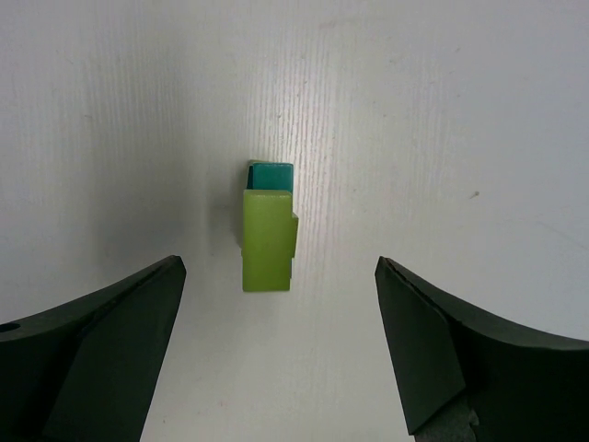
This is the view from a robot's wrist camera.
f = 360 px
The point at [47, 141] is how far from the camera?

26.5 cm or so.

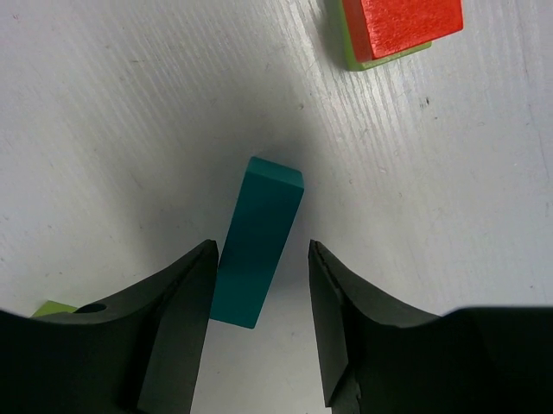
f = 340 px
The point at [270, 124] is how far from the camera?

14.9 cm or so.

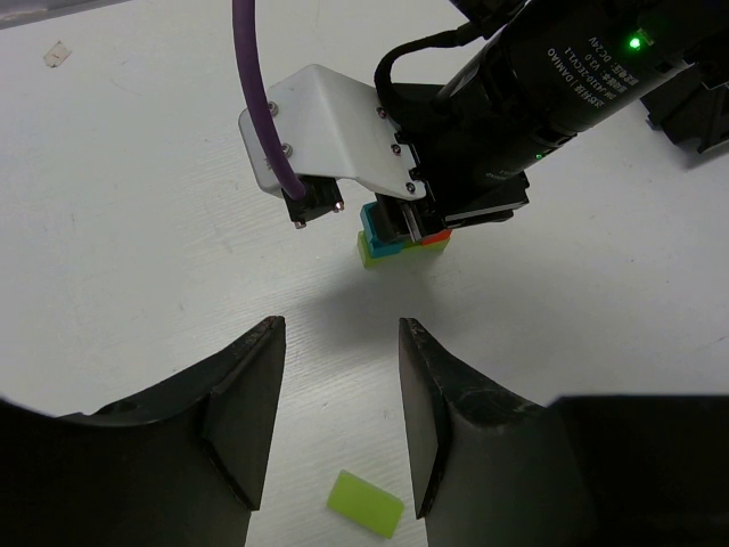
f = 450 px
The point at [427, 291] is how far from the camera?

38.9 cm or so.

